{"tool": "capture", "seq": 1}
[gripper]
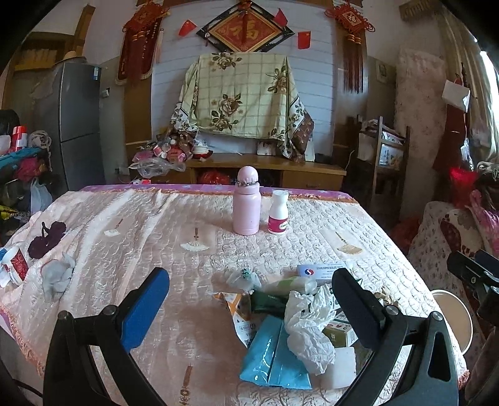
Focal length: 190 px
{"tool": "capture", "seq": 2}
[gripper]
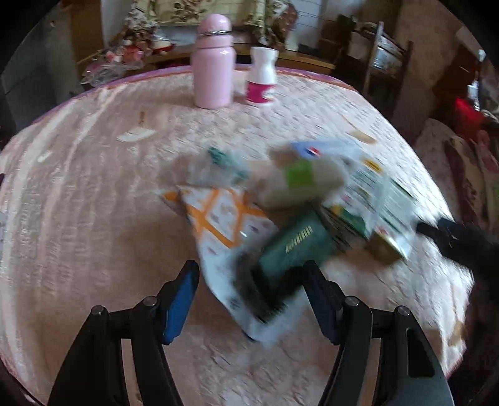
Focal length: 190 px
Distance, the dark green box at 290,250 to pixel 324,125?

Around 26.2 cm.

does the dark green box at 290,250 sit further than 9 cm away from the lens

Yes.

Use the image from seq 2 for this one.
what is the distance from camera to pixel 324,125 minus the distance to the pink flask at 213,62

Around 7.5 cm.

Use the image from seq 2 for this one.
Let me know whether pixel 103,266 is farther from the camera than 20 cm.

No.

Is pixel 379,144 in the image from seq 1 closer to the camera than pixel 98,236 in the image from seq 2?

No.

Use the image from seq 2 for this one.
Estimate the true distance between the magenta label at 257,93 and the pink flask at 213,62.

Around 9.3 cm.

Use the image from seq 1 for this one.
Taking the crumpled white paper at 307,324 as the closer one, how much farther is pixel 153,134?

Around 138.0 cm.

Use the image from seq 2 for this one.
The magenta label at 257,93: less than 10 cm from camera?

No.

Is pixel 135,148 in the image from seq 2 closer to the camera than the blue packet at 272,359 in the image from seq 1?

No.

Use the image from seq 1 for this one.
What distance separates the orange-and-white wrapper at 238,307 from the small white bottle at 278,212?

Around 27.3 cm.

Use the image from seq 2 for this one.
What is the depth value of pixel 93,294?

Around 11.8 cm.

